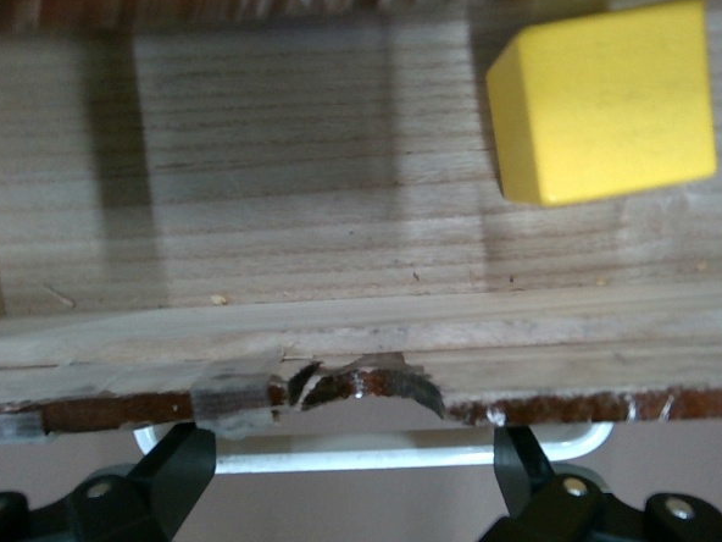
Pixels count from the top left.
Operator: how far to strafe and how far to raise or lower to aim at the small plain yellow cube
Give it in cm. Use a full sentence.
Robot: Relative to where the gripper currently aims, the small plain yellow cube lies 8.0 cm right and 10.9 cm up.
